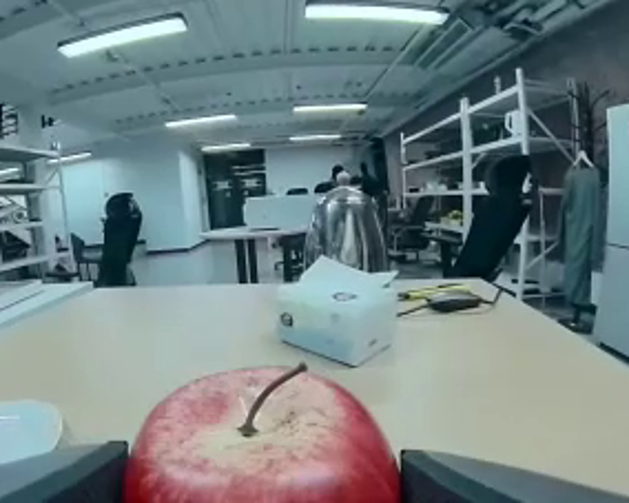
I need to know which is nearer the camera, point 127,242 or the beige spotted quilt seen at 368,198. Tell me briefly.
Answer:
I don't see any beige spotted quilt in this image.
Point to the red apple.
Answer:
266,499
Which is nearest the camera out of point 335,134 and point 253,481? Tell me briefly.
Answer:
It looks like point 253,481 is nearer.
